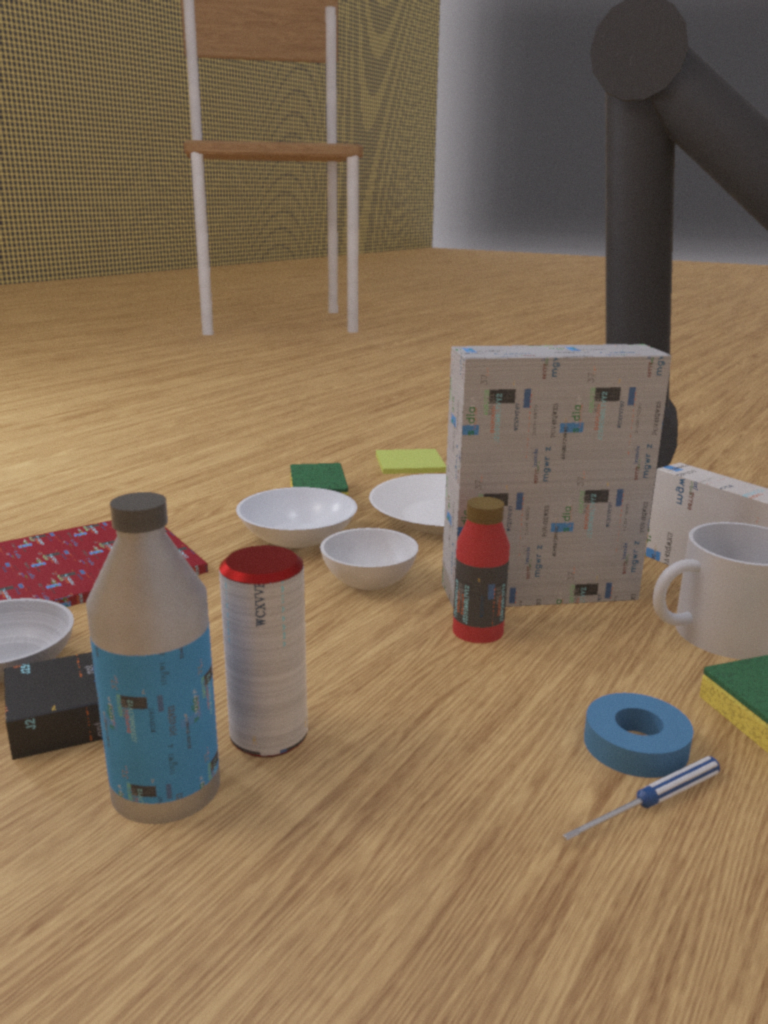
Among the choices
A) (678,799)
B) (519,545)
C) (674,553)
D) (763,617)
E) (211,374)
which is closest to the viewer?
(678,799)

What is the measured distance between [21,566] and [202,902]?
47.0 cm

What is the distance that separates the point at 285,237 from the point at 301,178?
1.076 ft

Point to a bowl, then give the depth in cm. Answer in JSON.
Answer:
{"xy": [296, 515], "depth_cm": 94.6}

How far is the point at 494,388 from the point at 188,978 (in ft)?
1.542

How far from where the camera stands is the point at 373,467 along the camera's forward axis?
45.03 inches

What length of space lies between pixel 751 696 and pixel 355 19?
16.029 ft

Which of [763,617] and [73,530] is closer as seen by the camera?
[763,617]

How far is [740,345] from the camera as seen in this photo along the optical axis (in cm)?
211.6

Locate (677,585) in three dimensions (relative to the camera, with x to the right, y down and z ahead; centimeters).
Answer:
(28.3, 7.1, 81.0)

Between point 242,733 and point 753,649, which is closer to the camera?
point 242,733

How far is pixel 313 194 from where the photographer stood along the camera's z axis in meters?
4.576

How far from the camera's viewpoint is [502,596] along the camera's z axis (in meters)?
0.693

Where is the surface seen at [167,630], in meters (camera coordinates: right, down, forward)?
(-0.118, 0.064, 0.456)

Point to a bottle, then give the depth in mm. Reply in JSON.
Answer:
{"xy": [481, 573], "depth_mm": 678}

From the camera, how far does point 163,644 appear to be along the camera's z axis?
458 millimetres

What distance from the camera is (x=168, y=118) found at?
367.8cm

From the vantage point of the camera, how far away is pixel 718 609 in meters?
0.677

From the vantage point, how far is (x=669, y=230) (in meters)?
0.858
